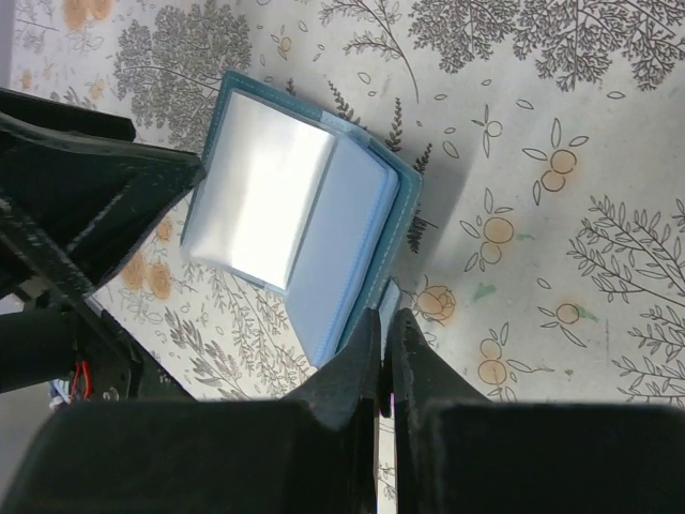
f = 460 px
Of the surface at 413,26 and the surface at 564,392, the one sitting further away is the surface at 413,26.
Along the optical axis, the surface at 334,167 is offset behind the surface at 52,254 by 1.6 in.
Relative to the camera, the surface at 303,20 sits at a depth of 9.7 in.
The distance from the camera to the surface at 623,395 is 6.3 in.
